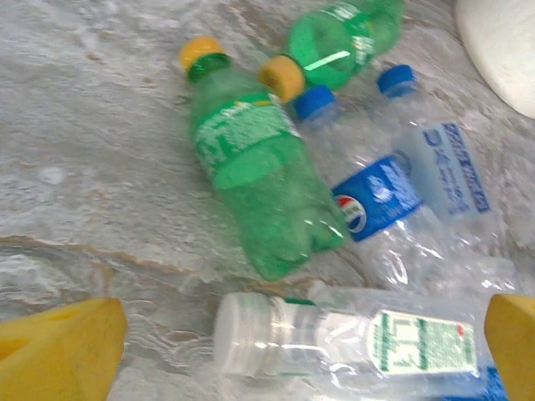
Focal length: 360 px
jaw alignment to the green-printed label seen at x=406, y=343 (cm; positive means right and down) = +5.8, +9.3
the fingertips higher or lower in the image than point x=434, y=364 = higher
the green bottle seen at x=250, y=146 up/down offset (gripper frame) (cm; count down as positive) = -0.4
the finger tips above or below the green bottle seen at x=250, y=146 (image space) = below
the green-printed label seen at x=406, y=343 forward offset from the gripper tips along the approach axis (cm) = 7.1
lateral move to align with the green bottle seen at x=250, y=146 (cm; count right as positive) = -2.9
